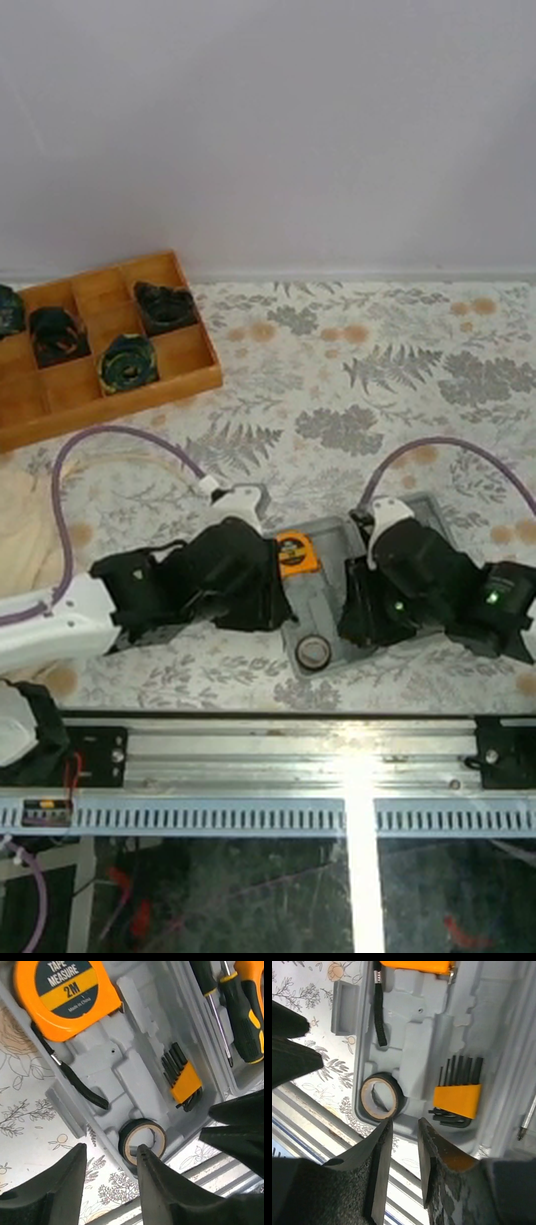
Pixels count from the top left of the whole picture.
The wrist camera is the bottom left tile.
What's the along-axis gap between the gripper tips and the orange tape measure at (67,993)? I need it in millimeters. 79 mm
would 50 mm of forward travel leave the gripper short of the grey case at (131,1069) Yes
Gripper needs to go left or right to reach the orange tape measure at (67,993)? Left
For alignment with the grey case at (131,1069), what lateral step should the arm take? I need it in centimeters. 1.6 cm to the right
